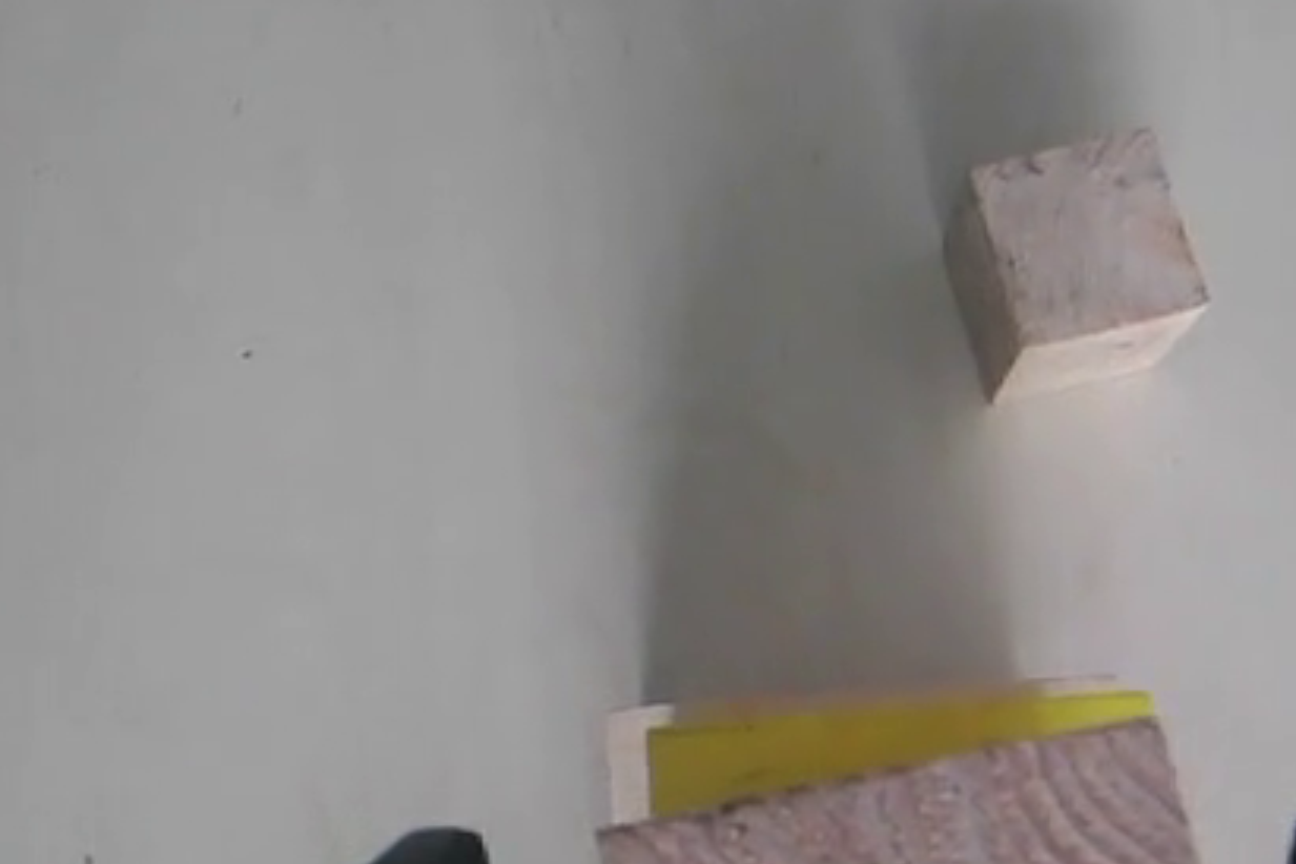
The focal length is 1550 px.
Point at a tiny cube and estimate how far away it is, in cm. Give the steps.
Location: (1076, 279)
Endpoints: (957, 293), (1187, 236)
Size in the image = √((1187 − 957)² + (293 − 236)²) = 237 px
Actual size ≈ 5.0 cm
Distance from the camera = focal length × actual size ÷ size in the image = 1550 × 5.0 ÷ 237 = 32.7 cm
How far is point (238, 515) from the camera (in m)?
0.321
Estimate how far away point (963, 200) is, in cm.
31.7
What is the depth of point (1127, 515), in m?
0.336
